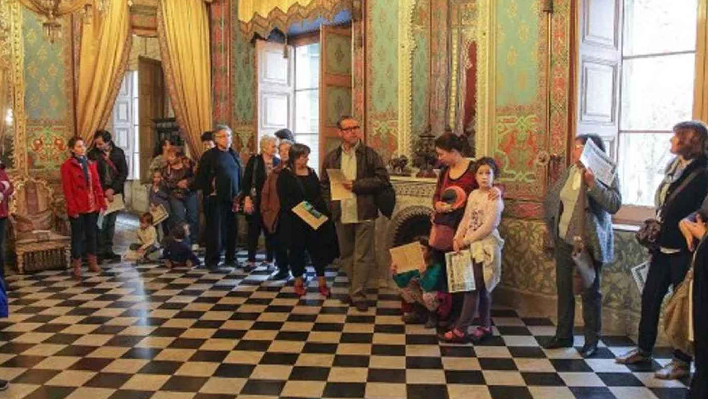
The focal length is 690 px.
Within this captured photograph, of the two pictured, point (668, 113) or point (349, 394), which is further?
point (668, 113)

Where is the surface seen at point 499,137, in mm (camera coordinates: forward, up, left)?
(6192, 557, -1304)

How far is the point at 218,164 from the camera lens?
25.6 ft

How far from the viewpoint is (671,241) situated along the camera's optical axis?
4258 millimetres

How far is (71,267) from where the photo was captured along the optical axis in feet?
26.6

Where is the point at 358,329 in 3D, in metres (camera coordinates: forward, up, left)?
(5.52, -1.04, -0.03)

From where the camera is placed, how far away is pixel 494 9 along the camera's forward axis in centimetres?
615

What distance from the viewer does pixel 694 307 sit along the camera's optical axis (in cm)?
246

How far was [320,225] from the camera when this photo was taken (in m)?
6.36

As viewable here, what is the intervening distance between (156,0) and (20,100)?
87.9 inches

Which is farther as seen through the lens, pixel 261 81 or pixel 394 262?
pixel 261 81

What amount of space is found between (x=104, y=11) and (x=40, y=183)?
342 cm

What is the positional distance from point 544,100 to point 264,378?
320cm

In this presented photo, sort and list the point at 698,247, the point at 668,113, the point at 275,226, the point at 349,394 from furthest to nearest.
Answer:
the point at 275,226 > the point at 668,113 > the point at 349,394 > the point at 698,247

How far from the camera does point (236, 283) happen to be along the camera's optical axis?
7.21m

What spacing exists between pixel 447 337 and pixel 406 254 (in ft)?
2.34

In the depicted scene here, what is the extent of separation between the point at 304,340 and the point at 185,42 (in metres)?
5.62

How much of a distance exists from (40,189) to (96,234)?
934 mm

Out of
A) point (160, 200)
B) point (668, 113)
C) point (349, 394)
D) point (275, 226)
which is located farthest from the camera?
point (160, 200)

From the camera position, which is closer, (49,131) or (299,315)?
(299,315)

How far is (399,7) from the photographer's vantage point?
7.12 metres

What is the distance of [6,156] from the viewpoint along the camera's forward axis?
8232mm

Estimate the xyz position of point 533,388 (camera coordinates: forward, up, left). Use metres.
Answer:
(4.19, -1.15, -1.09)
